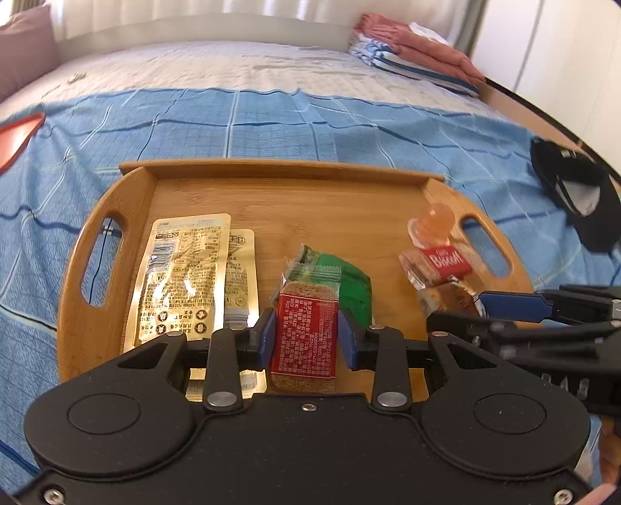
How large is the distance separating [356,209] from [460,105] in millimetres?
879

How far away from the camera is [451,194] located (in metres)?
0.298

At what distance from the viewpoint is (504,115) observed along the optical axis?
3.116ft

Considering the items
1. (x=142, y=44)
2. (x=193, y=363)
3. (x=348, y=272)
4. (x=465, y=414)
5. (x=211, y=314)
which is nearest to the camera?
(x=465, y=414)

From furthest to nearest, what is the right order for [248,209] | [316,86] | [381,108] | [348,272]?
[316,86], [381,108], [248,209], [348,272]

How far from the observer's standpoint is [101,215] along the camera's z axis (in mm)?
168

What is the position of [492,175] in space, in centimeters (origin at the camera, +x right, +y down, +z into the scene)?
(31.4, -12.0, 41.8)

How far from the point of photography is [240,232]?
0.711 ft

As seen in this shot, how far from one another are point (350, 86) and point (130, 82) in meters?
0.552

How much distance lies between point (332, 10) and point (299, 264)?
4.545 feet

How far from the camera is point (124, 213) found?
0.191 m

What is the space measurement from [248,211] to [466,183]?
0.317m

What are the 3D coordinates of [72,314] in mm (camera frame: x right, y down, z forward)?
(-131, 38, 117)

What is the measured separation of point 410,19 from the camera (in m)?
1.111

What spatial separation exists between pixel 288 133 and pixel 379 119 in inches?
9.27

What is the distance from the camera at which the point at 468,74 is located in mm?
976

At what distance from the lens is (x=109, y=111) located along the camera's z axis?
35.6cm

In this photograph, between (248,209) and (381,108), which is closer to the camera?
(248,209)

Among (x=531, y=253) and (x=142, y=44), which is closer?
(x=531, y=253)

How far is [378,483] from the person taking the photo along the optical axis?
0.119 feet

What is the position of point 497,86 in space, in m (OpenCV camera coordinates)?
(0.856, -0.723, 0.966)

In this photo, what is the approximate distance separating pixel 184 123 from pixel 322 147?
0.186 m

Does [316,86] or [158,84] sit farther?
[316,86]
